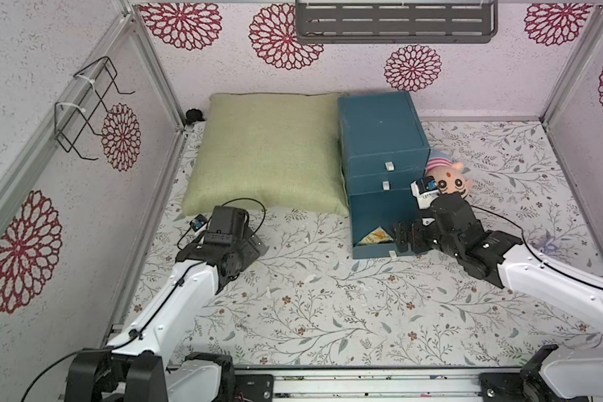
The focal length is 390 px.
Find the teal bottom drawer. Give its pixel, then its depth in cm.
(385, 210), 95.3 cm
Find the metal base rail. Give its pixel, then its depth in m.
(533, 397), 0.664 m
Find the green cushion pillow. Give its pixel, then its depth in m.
(290, 157), 0.988 m
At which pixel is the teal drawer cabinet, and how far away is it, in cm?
(384, 140), 89.4 cm
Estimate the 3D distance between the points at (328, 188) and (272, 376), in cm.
42.1
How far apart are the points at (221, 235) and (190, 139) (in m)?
0.62
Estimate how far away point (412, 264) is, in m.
0.94
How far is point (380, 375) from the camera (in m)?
0.79
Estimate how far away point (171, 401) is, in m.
0.49
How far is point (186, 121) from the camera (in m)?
1.26
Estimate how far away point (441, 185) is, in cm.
97.4
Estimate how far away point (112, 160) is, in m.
0.94
